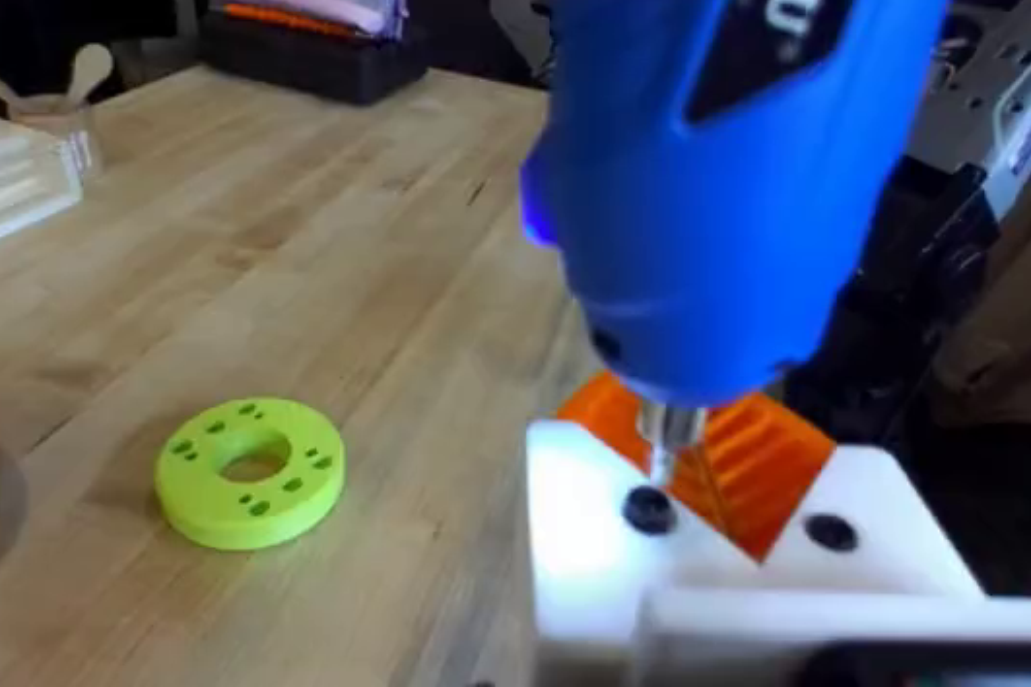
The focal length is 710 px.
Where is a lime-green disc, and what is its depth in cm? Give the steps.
Position in the image: (230, 513)
Endpoints: (156, 473), (342, 473)
Size in pixels = 342 - 156 = 186 px
Physical size ~ 8.7 cm
Depth = focal length * physical size / size in pixels = 710 * 8.7 / 186 = 33.2 cm
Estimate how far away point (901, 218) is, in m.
0.390
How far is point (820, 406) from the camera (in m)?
0.435
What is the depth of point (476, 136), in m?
0.781
